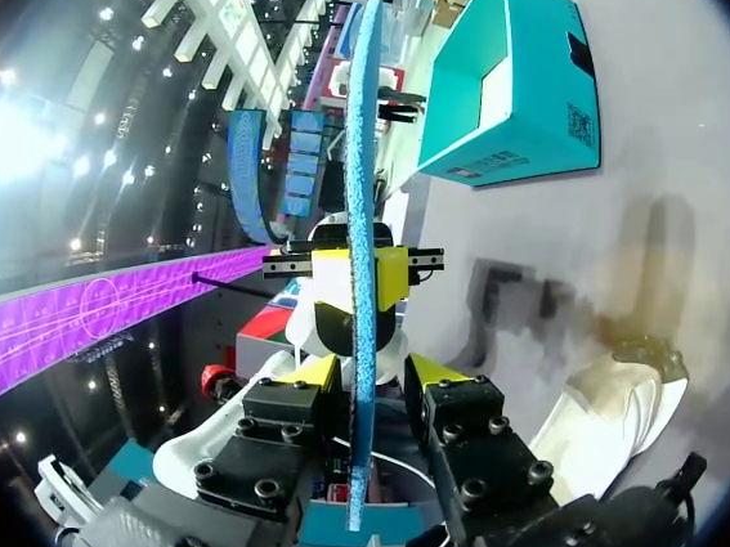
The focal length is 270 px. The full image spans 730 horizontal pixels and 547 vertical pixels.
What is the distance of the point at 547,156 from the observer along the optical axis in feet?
0.805

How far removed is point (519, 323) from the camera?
1.141 feet

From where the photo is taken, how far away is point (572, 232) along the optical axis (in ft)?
0.851

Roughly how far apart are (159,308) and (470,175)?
8007mm

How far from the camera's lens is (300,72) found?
6.953 meters

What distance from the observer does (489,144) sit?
0.277 metres

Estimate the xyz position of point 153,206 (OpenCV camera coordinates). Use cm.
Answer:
(-523.4, -154.9, 510.8)

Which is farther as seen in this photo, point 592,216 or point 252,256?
point 252,256

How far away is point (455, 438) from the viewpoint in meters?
0.066

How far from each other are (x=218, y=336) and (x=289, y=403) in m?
8.478

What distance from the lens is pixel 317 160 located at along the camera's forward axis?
7376mm

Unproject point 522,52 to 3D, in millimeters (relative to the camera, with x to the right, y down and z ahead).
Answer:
(159, -222, 173)

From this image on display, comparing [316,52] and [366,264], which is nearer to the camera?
[366,264]

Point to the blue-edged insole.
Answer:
(363, 193)

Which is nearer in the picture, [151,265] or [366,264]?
[366,264]

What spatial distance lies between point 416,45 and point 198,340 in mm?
10317

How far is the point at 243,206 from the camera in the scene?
24.268 ft

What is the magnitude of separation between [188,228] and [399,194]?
19.245 feet
